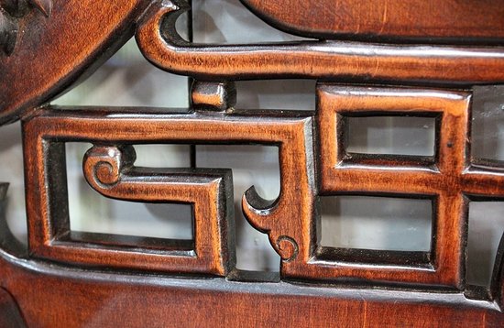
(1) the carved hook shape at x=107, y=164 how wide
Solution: 3.2 centimeters
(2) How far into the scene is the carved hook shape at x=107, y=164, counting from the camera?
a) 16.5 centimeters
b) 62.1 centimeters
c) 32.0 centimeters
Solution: b) 62.1 centimeters
